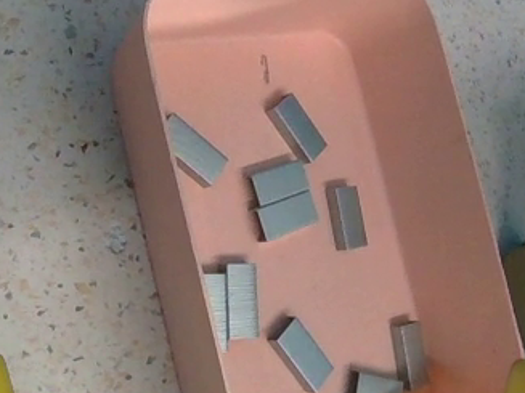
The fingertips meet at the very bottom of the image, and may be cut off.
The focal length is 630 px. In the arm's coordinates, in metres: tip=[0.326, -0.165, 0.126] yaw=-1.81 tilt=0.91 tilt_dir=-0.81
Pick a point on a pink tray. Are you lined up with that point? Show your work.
Pink tray: at (227, 42)
Where the gripper would land if lowered straight down: (36, 357)
Error right in the image: about 0.061 m
Error up in the image: about 0.116 m
Image right, in the arm's axes = (cos(yaw), sin(yaw)) = (cos(-1.81), sin(-1.81)) = (-0.237, -0.972)
Image up, in the arm's axes = (-sin(yaw), cos(yaw)) = (0.972, -0.237)
Move = error right * image right + error up * image up = 0.061 * (-0.237, -0.972) + 0.116 * (0.972, -0.237) = (0.098, -0.087) m
New position = tip + move = (0.326, -0.165) + (0.098, -0.087) = (0.424, -0.252) m
Distance to move = sqrt(0.098^2 + (-0.087)^2) = 0.131 m
Lined up (within 0.02 m)? 0.131 >= 0.02, so no
